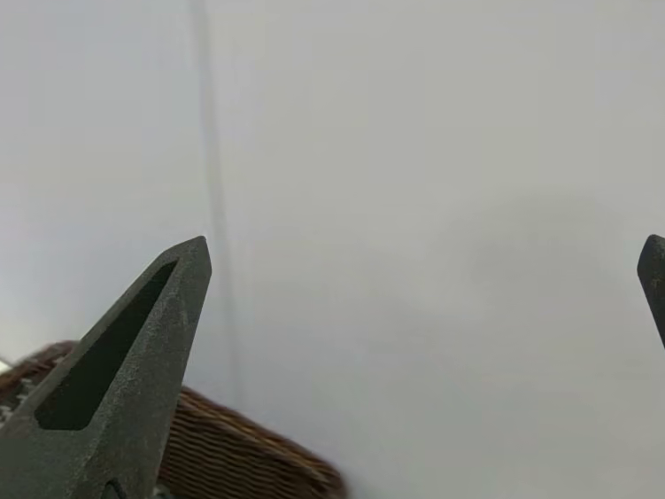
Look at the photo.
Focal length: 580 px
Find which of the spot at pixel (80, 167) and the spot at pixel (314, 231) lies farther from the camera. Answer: Ranking the spot at pixel (80, 167) and the spot at pixel (314, 231) by depth, the farther comes out as the spot at pixel (80, 167).
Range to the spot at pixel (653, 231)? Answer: The camera sees the spot at pixel (653, 231) at a depth of 22.0 centimeters.
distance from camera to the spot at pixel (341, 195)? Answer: The camera depth at the spot at pixel (341, 195) is 30.1 centimeters.
